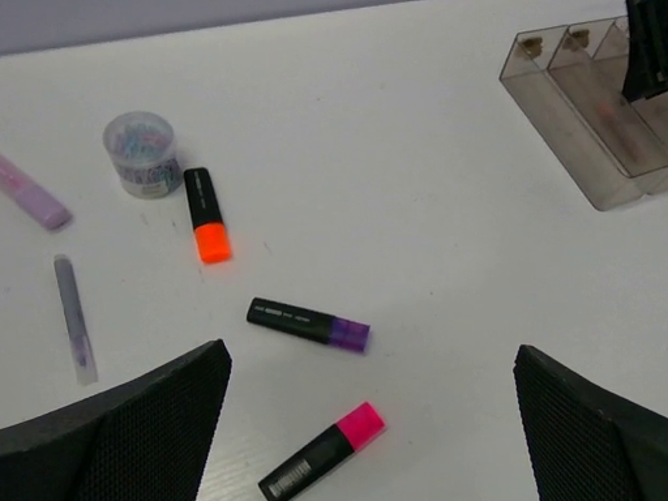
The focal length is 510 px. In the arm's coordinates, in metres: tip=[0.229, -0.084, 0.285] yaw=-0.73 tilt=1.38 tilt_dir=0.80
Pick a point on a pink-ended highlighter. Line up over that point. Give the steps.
Pink-ended highlighter: at (355, 431)
Spot straight below the gripper: (318, 486)
Gap right in the image ≈ 0.026 m
Gap up in the image ≈ 0.040 m
Image right, in the arm's axes = (cos(yaw), sin(yaw)) = (cos(-0.73), sin(-0.73)) = (0.745, -0.667)
Image up, in the arm's axes = (-sin(yaw), cos(yaw)) = (0.667, 0.745)
Move = gap right × image right + gap up × image up = 0.026 × (0.745, -0.667) + 0.040 × (0.667, 0.745) = (0.046, 0.012) m
Goal = tip + move = (0.229, -0.084) + (0.046, 0.012) = (0.275, -0.072) m
Length of the move = √(0.046² + 0.012²) = 0.048 m
Lined up before the move (within 0.02 m)? 0.048 ≥ 0.02, so no
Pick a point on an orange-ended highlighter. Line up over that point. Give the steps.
Orange-ended highlighter: at (206, 222)
Spot straight below the gripper: (318, 486)
Gap right in the image ≈ -0.119 m
Gap up in the image ≈ 0.221 m
Image right, in the arm's axes = (cos(yaw), sin(yaw)) = (cos(-0.73), sin(-0.73)) = (0.745, -0.667)
Image up, in the arm's axes = (-sin(yaw), cos(yaw)) = (0.667, 0.745)
Move = gap right × image right + gap up × image up = -0.119 × (0.745, -0.667) + 0.221 × (0.667, 0.745) = (0.059, 0.244) m
Goal = tip + move = (0.229, -0.084) + (0.059, 0.244) = (0.288, 0.160) m
Length of the move = √(0.059² + 0.244²) = 0.251 m
Lined up before the move (within 0.02 m)? 0.251 ≥ 0.02, so no
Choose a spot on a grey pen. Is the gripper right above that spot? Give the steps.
Grey pen: at (76, 330)
Spot straight below the gripper: (318, 486)
Gap right in the image ≈ -0.206 m
Gap up in the image ≈ 0.111 m
Image right, in the arm's axes = (cos(yaw), sin(yaw)) = (cos(-0.73), sin(-0.73)) = (0.745, -0.667)
Image up, in the arm's axes = (-sin(yaw), cos(yaw)) = (0.667, 0.745)
Move = gap right × image right + gap up × image up = -0.206 × (0.745, -0.667) + 0.111 × (0.667, 0.745) = (-0.079, 0.220) m
Goal = tip + move = (0.229, -0.084) + (-0.079, 0.220) = (0.150, 0.136) m
Length of the move = √((-0.079)² + 0.220²) = 0.234 m
Lined up (within 0.02 m)? 0.234 ≥ 0.02, so no
